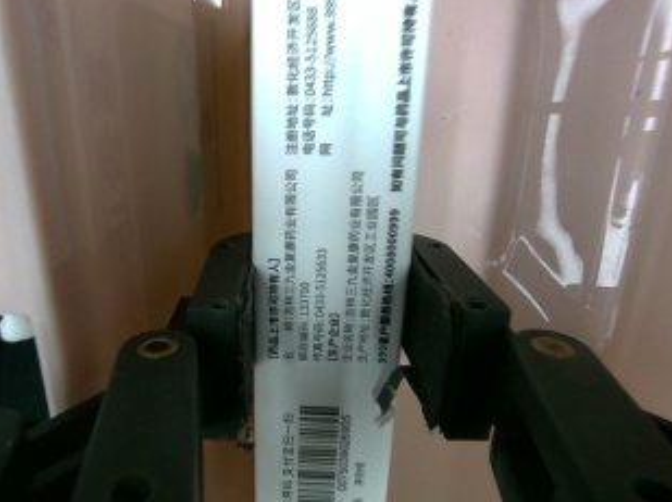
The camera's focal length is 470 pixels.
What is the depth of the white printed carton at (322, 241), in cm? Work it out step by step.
Real size ≈ 2.7 cm
Edge pixels: (253, 241), (412, 241)
Size in the image = 412 − 253 = 159 px
Depth = focal length × real size ÷ size in the image = 470 × 2.7 ÷ 159 = 8.0 cm
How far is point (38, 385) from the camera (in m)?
0.29
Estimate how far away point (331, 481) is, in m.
0.10
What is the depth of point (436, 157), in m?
0.17
